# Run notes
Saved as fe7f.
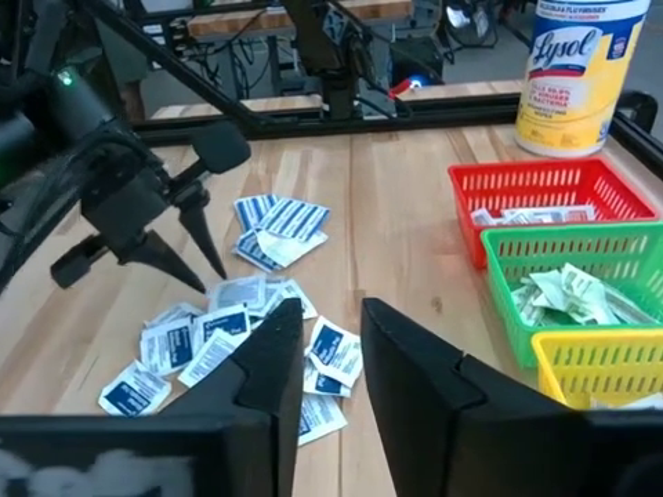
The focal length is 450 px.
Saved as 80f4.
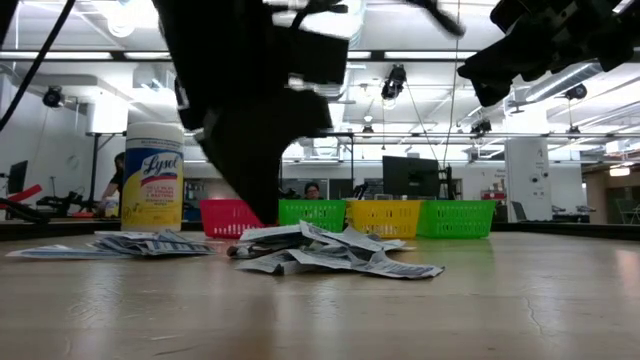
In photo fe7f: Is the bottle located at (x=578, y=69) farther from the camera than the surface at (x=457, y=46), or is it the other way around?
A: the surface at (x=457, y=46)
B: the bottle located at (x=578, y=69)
A
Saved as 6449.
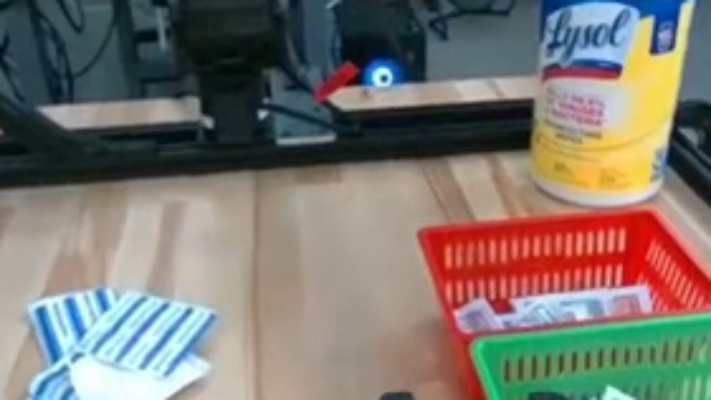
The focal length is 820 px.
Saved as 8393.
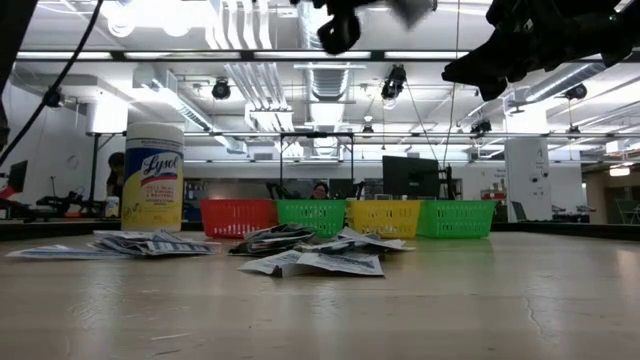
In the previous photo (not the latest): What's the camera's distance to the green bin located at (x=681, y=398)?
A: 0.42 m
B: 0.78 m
A
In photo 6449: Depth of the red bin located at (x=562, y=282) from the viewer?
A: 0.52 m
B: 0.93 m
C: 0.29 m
A
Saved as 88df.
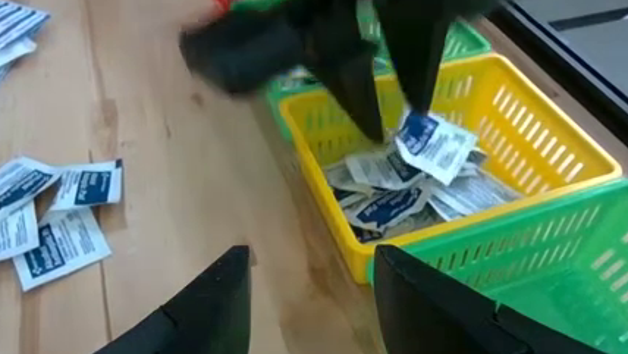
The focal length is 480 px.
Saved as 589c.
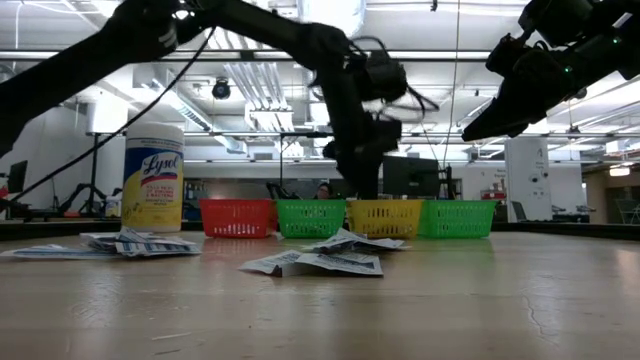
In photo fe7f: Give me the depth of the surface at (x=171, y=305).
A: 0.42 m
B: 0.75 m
A
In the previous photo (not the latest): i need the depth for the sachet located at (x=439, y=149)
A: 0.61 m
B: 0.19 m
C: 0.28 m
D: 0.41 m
C
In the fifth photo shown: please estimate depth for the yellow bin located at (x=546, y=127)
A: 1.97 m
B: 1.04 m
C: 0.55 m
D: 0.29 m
D
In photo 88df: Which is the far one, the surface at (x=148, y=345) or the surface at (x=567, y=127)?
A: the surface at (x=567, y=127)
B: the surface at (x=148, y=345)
A
